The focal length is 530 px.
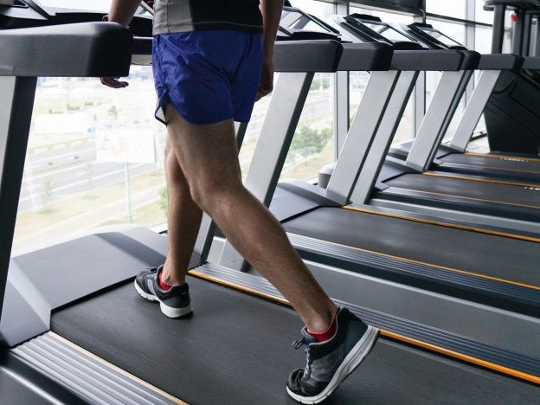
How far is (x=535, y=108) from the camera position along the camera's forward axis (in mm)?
5311

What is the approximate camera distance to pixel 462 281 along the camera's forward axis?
2.27 m

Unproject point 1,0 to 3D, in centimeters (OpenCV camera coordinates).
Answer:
(-82, -62, 164)

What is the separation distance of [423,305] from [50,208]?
199cm

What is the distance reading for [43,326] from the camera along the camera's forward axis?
1764 mm

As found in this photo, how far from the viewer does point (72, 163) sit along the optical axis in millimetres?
2917

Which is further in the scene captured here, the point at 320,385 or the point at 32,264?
the point at 32,264

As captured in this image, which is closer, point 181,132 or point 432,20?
point 181,132

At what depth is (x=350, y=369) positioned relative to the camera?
1.31m

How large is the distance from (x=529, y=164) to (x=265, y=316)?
3.98 m

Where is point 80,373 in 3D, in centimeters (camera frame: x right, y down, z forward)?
(-53, 48, 150)

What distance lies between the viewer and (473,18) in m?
7.66

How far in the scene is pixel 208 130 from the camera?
1310 millimetres

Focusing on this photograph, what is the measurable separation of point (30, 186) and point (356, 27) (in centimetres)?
209

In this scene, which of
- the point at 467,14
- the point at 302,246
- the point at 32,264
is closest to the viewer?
the point at 32,264

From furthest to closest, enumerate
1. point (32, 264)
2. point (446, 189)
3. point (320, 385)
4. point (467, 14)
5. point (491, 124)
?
1. point (467, 14)
2. point (491, 124)
3. point (446, 189)
4. point (32, 264)
5. point (320, 385)

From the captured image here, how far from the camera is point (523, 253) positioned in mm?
2689

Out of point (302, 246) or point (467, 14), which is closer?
point (302, 246)

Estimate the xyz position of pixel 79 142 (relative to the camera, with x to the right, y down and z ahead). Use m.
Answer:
(-1.04, -0.33, 2.91)

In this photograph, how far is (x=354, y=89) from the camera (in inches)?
189

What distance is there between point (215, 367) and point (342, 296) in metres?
0.84

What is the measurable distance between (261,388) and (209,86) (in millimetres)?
800

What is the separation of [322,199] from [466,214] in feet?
3.10
